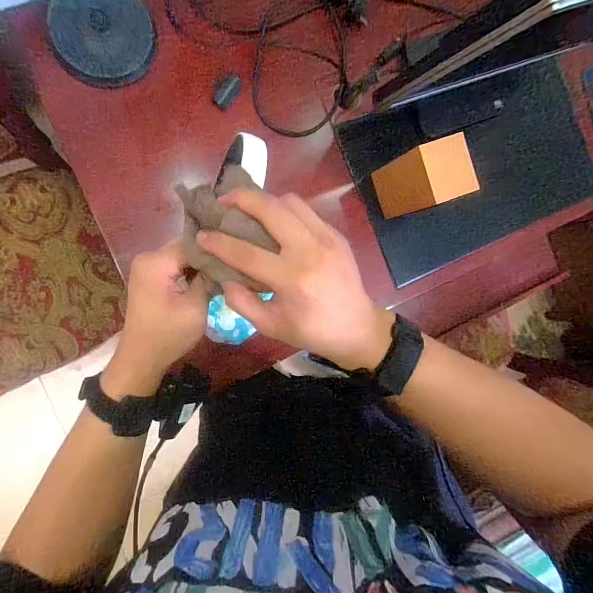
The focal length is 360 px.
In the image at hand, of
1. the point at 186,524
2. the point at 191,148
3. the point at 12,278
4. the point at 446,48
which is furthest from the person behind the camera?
the point at 12,278

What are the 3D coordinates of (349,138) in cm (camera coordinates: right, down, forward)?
(9.0, -28.5, 63.9)

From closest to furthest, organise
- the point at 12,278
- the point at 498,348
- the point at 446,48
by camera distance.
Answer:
the point at 446,48 → the point at 12,278 → the point at 498,348

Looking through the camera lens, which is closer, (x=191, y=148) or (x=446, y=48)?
(x=191, y=148)

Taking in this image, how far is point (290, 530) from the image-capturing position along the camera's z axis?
255 mm

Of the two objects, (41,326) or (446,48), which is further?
(41,326)

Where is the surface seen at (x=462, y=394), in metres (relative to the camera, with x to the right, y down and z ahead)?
(0.156, 0.092, 0.368)

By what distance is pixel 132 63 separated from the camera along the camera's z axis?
534mm

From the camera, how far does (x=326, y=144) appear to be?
64.2 cm

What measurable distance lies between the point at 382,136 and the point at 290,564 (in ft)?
2.089

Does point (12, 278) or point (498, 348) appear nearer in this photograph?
point (12, 278)

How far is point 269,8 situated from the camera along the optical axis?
1.921ft

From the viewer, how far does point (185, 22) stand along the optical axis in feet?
1.798

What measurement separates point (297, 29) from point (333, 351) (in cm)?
59.8

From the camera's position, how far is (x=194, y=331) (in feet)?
0.958

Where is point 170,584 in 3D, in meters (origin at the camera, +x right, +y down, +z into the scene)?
(-0.074, 0.166, 0.208)

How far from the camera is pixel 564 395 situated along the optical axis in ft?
3.192

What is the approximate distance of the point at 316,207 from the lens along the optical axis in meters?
0.660

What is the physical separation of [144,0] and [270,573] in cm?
73.3

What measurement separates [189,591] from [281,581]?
53 millimetres

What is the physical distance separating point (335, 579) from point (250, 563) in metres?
0.051

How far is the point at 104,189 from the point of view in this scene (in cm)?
52.6

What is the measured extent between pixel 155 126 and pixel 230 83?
0.149 meters
